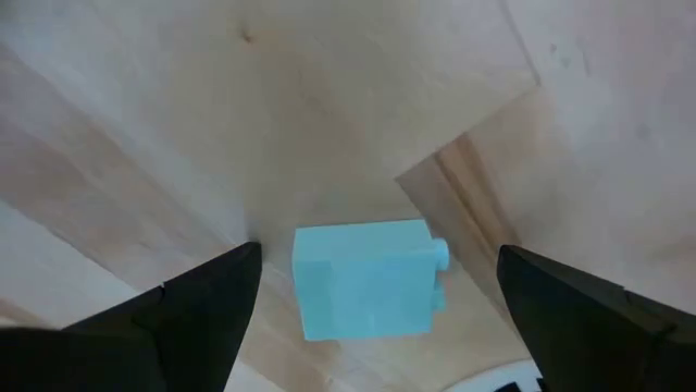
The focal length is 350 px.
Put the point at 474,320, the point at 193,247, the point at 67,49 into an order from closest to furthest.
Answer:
the point at 67,49 → the point at 193,247 → the point at 474,320

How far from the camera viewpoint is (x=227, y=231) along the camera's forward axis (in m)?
0.104

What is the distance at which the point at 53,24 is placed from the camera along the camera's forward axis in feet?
0.249

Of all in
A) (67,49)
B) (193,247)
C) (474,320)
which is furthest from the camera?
(474,320)

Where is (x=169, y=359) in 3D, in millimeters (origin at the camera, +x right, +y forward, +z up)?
(-32, 62, -29)

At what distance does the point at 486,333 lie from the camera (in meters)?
0.132

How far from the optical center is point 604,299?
0.227 ft

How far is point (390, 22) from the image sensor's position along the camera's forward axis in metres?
0.078

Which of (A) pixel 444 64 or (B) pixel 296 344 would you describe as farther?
(B) pixel 296 344

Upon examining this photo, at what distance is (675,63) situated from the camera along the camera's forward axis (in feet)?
0.279

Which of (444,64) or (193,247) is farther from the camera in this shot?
(193,247)

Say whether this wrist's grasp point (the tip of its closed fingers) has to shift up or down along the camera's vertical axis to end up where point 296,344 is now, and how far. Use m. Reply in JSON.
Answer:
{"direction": "down", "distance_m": 0.036}

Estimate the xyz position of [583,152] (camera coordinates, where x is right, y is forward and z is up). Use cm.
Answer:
(6.5, 9.6, 1.2)

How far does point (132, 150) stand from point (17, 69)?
0.092ft

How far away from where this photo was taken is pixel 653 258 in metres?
0.117

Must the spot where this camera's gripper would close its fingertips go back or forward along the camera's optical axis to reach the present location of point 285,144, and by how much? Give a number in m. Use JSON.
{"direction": "back", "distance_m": 0.017}

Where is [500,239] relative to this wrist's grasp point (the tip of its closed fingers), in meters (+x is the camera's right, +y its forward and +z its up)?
(0.037, 0.001, 0.006)

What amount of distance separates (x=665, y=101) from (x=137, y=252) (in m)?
0.152

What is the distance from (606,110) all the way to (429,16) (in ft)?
0.175

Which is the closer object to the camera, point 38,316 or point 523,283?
point 523,283

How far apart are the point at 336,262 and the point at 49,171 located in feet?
0.262

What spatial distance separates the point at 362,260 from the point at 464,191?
0.035m

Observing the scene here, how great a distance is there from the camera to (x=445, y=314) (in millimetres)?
126

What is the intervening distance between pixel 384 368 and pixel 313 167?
92 millimetres

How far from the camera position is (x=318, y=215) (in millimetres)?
103

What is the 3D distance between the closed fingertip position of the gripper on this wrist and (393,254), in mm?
15

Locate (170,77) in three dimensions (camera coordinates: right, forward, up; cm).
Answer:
(-4.2, 8.2, 2.8)
